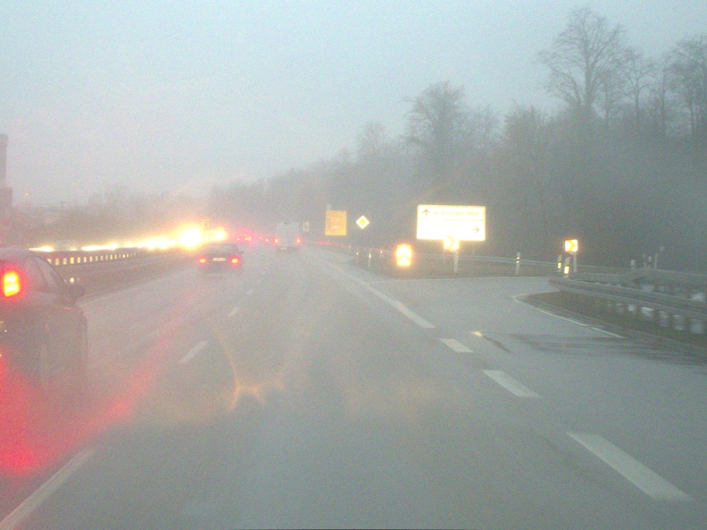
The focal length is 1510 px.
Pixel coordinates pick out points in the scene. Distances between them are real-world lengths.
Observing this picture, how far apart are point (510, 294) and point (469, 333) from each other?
251 centimetres

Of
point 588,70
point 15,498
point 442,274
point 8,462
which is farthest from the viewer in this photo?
point 588,70

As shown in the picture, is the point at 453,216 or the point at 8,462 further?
the point at 453,216

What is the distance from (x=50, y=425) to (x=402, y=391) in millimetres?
54798

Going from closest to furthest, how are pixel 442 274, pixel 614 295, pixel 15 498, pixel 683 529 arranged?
pixel 683 529
pixel 15 498
pixel 442 274
pixel 614 295

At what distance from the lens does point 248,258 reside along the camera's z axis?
57369 millimetres

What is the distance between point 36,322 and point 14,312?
0.19 meters

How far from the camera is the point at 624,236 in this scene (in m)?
71.4

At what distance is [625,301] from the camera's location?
71365 mm

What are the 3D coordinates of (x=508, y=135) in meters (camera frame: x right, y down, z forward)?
(6.82, -5.67, 66.63)

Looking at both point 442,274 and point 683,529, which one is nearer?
point 683,529

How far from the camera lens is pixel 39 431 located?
41.2ft

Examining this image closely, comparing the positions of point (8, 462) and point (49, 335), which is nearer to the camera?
point (8, 462)

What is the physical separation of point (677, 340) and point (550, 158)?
4172cm

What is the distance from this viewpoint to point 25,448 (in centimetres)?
1147

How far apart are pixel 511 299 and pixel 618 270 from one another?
24.0ft

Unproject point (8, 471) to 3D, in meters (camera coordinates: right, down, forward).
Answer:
(-2.29, 1.37, 10.06)

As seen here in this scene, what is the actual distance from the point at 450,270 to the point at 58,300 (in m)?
51.0

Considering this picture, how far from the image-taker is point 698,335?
2505 cm

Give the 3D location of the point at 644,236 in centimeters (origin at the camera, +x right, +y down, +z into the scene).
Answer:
(1368, -130, 7123)

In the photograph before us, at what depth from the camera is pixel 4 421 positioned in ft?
41.0

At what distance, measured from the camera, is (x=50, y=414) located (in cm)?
1248

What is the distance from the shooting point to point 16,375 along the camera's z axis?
12839 mm
